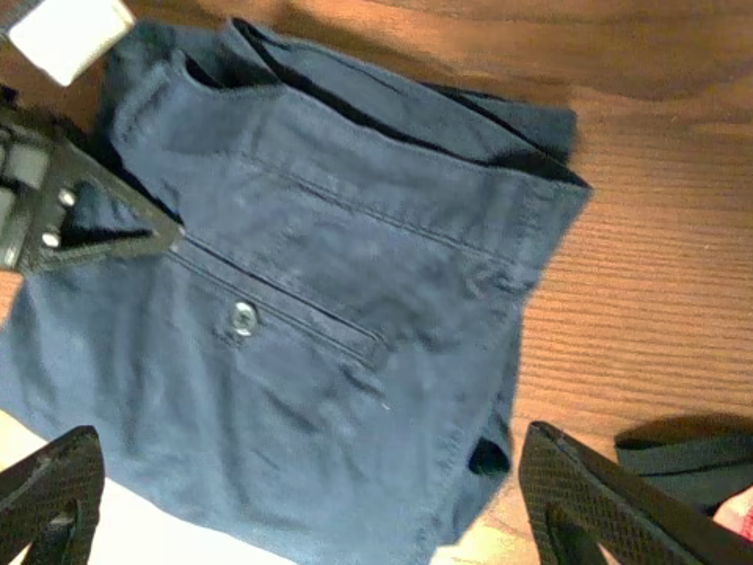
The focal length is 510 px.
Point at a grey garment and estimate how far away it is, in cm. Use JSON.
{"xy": [283, 360], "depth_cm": 26.4}
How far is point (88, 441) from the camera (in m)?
0.079
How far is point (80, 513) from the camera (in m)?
0.070
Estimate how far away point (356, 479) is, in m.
0.264
